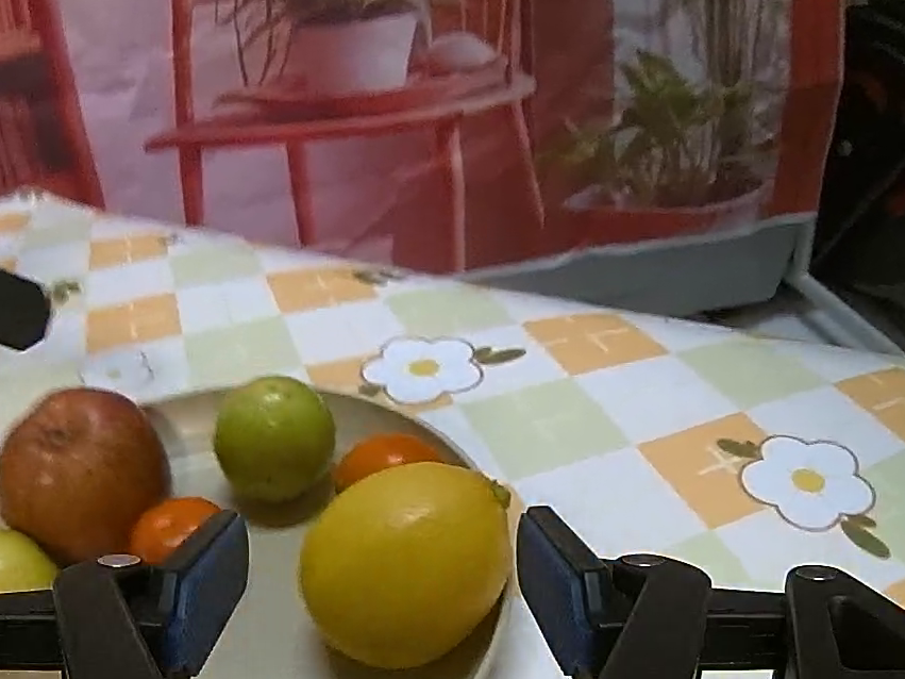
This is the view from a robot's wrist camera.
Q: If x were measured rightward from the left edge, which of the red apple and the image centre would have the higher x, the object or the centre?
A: The centre.
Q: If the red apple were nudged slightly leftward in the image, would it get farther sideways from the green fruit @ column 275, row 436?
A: Yes.
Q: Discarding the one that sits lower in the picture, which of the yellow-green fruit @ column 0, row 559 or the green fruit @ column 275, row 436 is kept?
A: The green fruit.
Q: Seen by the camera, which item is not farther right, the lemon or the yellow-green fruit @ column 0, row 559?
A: The yellow-green fruit.
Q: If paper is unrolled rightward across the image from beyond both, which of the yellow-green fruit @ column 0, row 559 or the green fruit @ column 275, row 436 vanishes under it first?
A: The yellow-green fruit.
